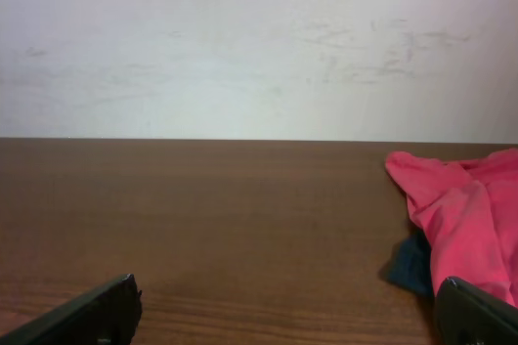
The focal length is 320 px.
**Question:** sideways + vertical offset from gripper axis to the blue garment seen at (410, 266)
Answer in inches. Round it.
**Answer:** 5 inches to the right and 6 inches down.

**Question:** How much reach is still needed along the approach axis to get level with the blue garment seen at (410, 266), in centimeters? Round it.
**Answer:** About 19 centimeters.

